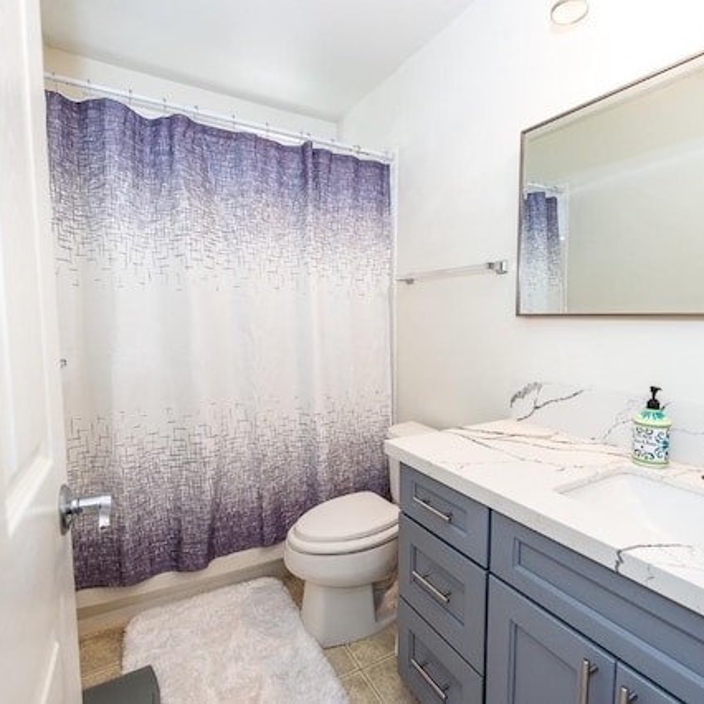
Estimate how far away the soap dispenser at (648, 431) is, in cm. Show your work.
Edges: (653, 386), (649, 466)
True size ≈ 20.0 cm
Size in pixels = √((653 - 649)² + (466 - 386)²) = 80 px
Focal length ≈ 430 px
Depth = focal length · true size / size in pixels = 430 · 20.0 / 80 = 107.5 cm
